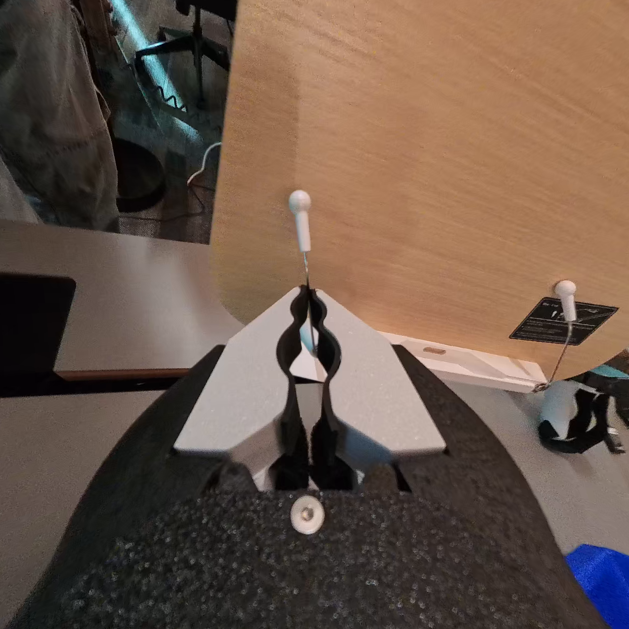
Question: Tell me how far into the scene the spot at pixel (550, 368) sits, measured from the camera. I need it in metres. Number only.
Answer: 0.250

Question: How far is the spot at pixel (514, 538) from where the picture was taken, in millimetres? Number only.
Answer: 49

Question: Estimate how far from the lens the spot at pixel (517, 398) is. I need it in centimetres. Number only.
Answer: 40.6

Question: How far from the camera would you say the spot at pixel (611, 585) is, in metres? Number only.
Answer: 0.276

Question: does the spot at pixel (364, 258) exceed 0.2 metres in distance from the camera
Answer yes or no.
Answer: no

